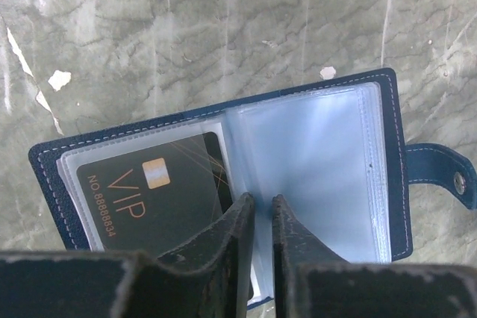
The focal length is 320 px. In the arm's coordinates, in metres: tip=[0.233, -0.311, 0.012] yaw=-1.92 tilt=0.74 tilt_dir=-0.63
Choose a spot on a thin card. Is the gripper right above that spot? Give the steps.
Thin card: pixel (157, 190)
Where the gripper would land: (259, 196)
Offset right in the image: about -0.046 m
Offset up in the image: about 0.009 m
Image right, in the arm's axes = (cos(yaw), sin(yaw)) = (cos(-1.92), sin(-1.92)) = (-0.342, -0.940)
Image up, in the arm's axes = (-sin(yaw), cos(yaw)) = (0.940, -0.342)
Move = offset right * image right + offset up * image up = -0.046 * (-0.342, -0.940) + 0.009 * (0.940, -0.342) = (0.024, 0.040) m
Goal = tip + move = (0.233, -0.311) + (0.024, 0.040) = (0.257, -0.271) m
Length of the move = sqrt(0.024^2 + 0.040^2) = 0.047 m
Lined up (within 0.02 m)? 0.047 >= 0.02, so no
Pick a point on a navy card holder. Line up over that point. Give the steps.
Navy card holder: pixel (304, 142)
Where the gripper would land: (259, 196)
Offset right in the image: about 0.016 m
Offset up in the image: about 0.028 m
Image right, in the arm's axes = (cos(yaw), sin(yaw)) = (cos(-1.92), sin(-1.92)) = (-0.342, -0.940)
Image up, in the arm's axes = (-sin(yaw), cos(yaw)) = (0.940, -0.342)
Move = offset right * image right + offset up * image up = 0.016 * (-0.342, -0.940) + 0.028 * (0.940, -0.342) = (0.021, -0.025) m
Goal = tip + move = (0.233, -0.311) + (0.021, -0.025) = (0.254, -0.336) m
Length of the move = sqrt(0.021^2 + (-0.025)^2) = 0.033 m
Already lined up (within 0.02 m)? 0.033 >= 0.02, so no
